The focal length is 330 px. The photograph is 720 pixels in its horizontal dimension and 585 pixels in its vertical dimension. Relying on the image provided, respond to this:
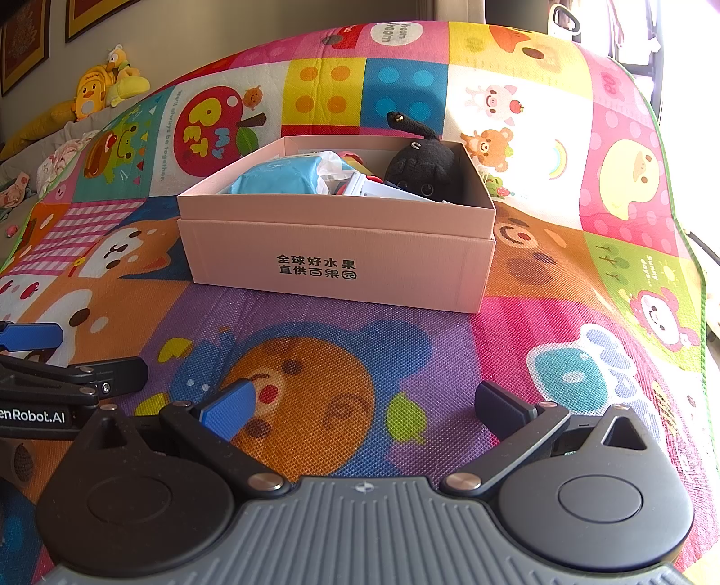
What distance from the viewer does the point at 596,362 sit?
15.9 centimetres

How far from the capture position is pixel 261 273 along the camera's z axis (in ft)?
0.676

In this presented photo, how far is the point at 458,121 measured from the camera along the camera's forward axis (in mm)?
345

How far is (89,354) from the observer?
0.166 meters

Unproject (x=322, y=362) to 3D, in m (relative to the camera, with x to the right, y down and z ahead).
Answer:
(-0.022, 0.030, 0.170)

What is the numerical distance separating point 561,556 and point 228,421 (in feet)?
0.317

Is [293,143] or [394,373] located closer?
[394,373]

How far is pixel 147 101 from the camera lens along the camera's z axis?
382 millimetres

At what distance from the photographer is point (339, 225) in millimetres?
178

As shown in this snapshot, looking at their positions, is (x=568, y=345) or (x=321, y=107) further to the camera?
(x=321, y=107)

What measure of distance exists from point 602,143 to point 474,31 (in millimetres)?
225

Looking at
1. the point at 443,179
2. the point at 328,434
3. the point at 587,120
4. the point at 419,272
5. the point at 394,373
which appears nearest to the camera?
the point at 328,434

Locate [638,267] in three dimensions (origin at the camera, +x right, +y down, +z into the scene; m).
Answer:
(0.357, -0.046, 0.327)

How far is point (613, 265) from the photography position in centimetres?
32.7

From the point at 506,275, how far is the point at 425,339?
9.4 centimetres

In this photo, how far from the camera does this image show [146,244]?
0.284m

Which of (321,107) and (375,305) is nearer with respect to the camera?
(375,305)

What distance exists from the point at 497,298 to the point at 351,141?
8.24 inches

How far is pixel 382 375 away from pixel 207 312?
0.394ft

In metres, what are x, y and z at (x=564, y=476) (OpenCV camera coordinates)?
(0.039, 0.034, 0.051)

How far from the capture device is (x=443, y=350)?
175 mm

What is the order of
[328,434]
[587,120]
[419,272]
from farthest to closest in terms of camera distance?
[587,120], [419,272], [328,434]

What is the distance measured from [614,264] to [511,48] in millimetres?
306
